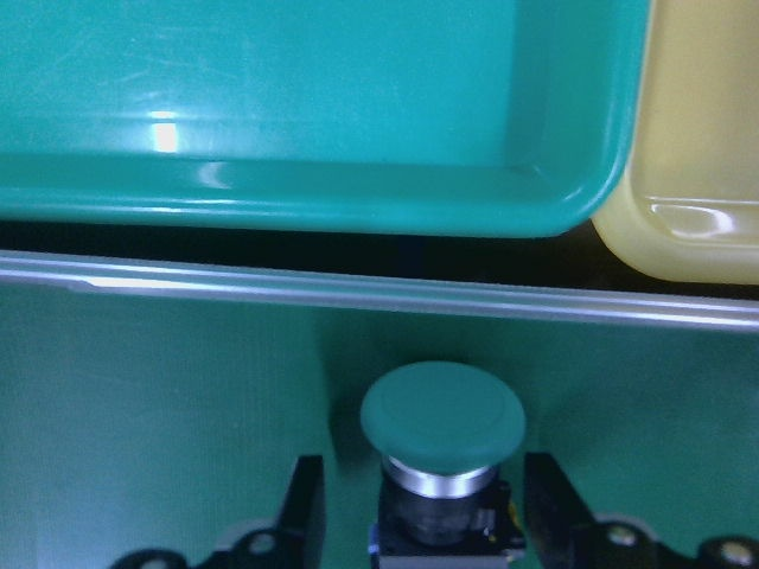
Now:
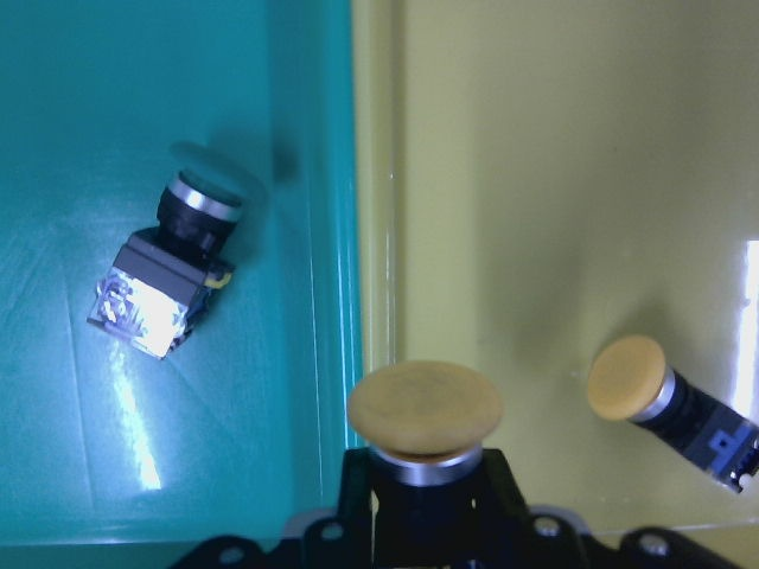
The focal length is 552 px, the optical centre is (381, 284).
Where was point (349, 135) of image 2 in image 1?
out of view
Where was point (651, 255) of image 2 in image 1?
out of view
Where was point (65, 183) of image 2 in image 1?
out of view
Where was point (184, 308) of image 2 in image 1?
out of view
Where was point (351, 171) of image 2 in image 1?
out of view
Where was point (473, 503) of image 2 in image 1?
on the gripper
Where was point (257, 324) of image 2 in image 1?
out of view
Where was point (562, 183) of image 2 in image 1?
out of view
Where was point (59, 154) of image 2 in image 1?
out of view
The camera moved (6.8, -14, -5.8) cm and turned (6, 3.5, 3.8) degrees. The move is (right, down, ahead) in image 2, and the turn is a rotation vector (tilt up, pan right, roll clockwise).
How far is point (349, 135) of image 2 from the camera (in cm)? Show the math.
Same point in image 1: out of view, so can't triangulate
Estimated depth: about 20.7 cm
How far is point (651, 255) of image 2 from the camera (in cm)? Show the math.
Same point in image 1: out of view, so can't triangulate
Estimated depth: about 25.4 cm
